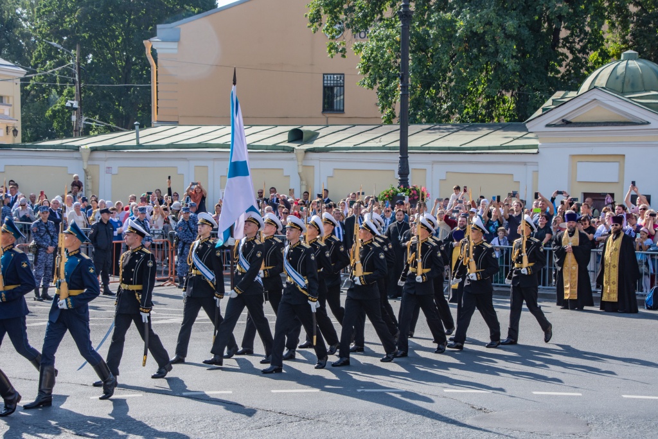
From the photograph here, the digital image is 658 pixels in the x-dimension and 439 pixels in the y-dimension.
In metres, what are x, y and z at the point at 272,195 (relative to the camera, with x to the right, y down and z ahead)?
(-1.48, -0.64, 22.55)

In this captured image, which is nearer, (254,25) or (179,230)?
(179,230)

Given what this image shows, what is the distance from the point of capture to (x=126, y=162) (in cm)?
2858

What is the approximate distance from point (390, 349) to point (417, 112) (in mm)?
19760

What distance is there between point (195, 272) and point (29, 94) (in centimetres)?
5341

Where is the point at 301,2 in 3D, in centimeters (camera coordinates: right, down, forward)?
(-120, -957, 3781)

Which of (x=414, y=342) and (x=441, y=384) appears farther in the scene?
(x=414, y=342)

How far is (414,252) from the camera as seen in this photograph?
11.6 metres

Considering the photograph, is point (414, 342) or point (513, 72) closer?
point (414, 342)

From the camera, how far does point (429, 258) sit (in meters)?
11.5

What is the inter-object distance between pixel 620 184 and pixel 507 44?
284 inches

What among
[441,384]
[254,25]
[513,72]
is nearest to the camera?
[441,384]

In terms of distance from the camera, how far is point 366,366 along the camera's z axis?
1055 centimetres

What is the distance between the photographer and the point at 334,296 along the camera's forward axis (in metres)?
11.7

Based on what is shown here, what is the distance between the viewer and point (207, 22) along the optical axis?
123 feet

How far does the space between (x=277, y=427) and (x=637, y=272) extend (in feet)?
29.7

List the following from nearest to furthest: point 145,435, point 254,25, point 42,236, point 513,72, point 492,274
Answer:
point 145,435 < point 492,274 < point 42,236 < point 513,72 < point 254,25

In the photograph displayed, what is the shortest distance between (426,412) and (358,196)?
1146 centimetres

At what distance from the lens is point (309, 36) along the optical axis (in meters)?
38.4

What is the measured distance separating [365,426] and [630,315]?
313 inches

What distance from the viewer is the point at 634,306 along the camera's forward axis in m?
14.6

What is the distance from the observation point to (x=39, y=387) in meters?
8.49

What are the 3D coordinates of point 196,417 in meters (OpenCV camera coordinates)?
(-1.25, 1.87, 8.12)
